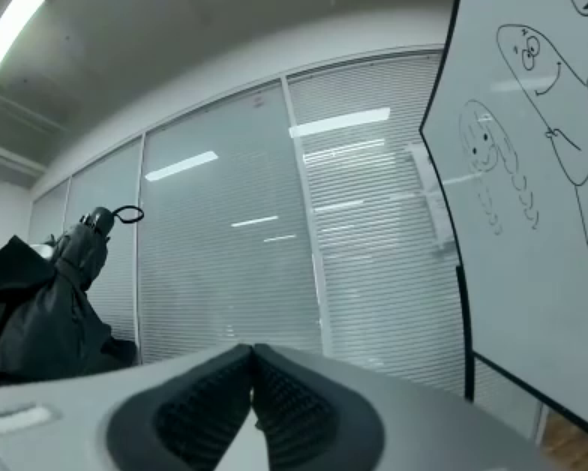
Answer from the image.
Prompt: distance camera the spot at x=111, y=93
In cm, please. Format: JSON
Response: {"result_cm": 168.7}

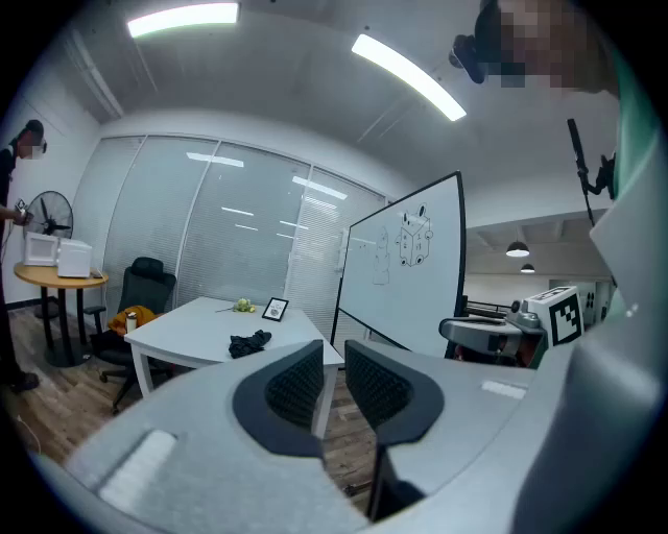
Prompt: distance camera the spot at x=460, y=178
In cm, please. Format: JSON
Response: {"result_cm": 58.5}

